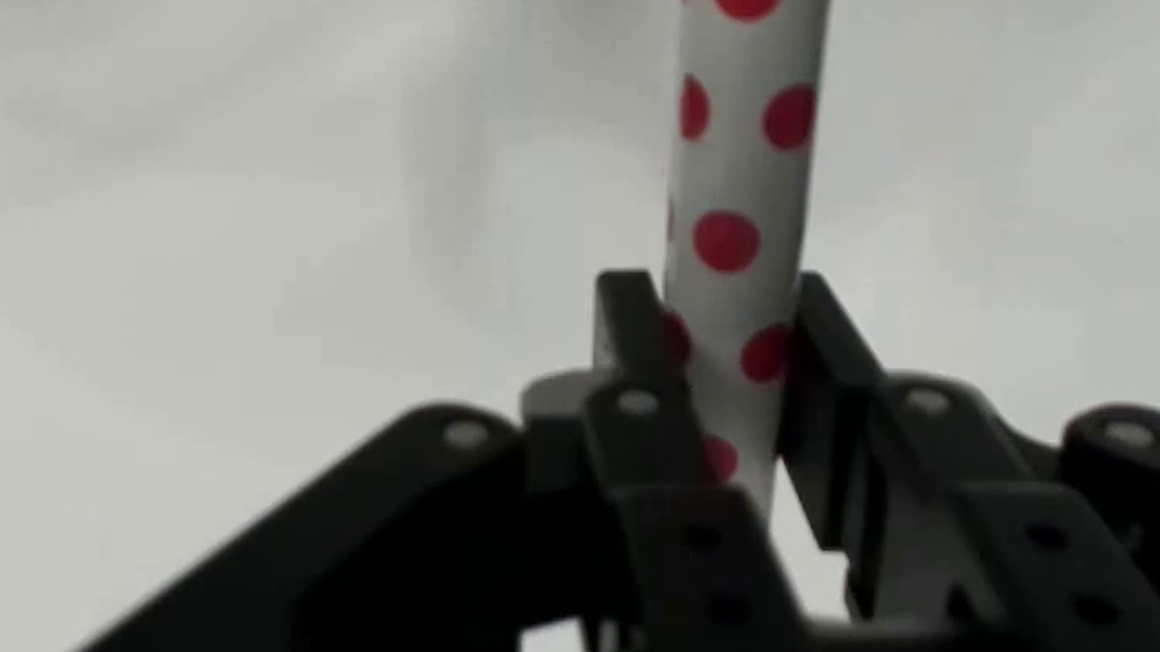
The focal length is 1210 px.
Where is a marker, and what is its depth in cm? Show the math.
Pixel: (748, 169)
Edges: (667, 173), (809, 185)
Size in the image = √((809 - 667)² + (185 - 173)²) = 143 px
True size ≈ 1.7 cm
Depth = focal length · true size / size in the image = 1210 · 1.7 / 143 = 14.4 cm
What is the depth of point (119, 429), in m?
0.336
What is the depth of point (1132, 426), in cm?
12.0
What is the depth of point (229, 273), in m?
0.313
